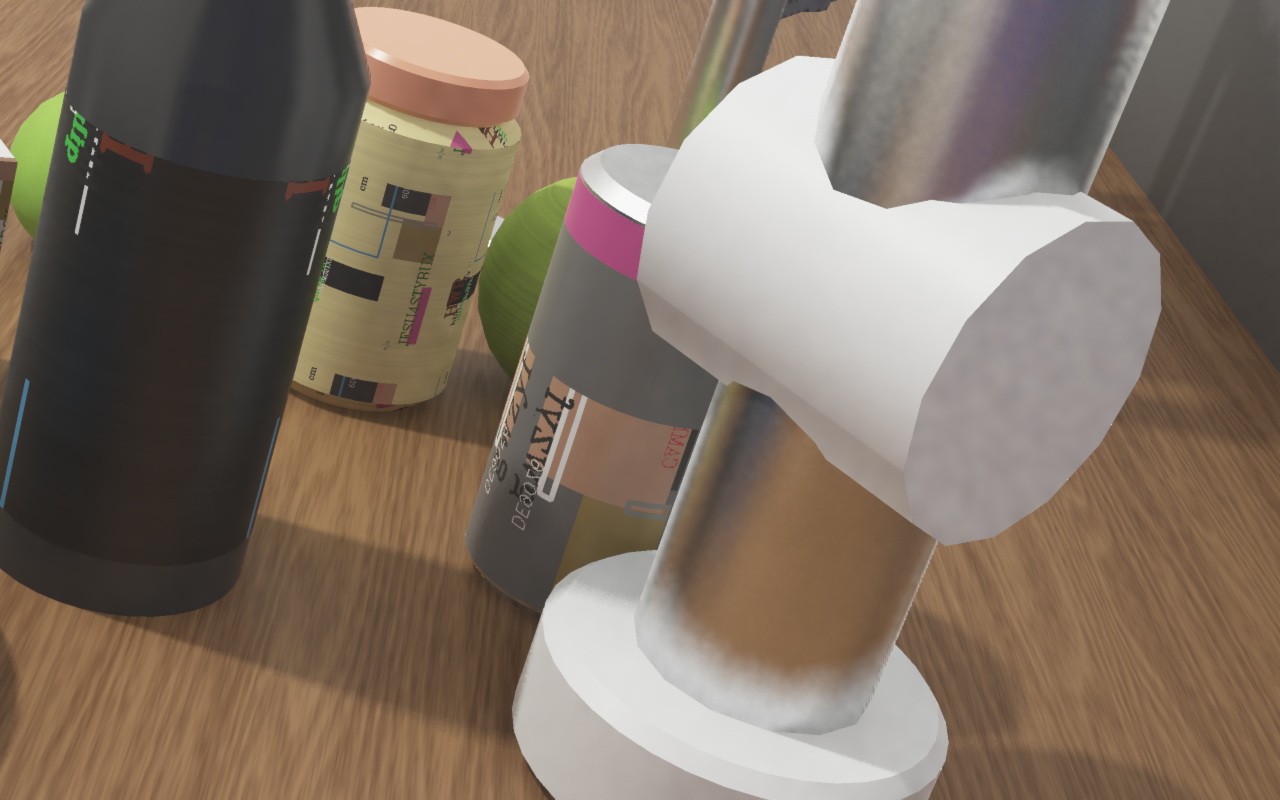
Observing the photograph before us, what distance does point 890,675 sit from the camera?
0.519 metres

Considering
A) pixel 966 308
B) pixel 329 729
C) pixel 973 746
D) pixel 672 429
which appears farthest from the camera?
pixel 973 746

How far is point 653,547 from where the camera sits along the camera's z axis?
1.800 feet

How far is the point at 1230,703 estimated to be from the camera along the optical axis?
2.112 ft

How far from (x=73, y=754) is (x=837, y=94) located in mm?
219

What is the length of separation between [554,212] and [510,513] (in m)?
0.135

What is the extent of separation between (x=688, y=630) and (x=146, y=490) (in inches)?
5.22

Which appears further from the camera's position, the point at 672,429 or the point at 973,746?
the point at 973,746

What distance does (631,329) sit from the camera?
52.1cm

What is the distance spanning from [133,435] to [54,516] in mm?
31

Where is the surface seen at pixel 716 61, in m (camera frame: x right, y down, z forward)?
(0.027, -0.119, 0.718)

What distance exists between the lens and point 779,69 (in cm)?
46.6

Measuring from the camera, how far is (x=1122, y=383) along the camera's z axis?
464 millimetres

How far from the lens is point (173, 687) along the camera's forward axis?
1.580 feet

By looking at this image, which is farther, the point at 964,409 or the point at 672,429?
the point at 672,429

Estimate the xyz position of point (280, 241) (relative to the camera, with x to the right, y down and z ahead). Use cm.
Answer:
(-8.2, -3.6, 47.0)

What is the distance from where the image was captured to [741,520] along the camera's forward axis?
463 millimetres
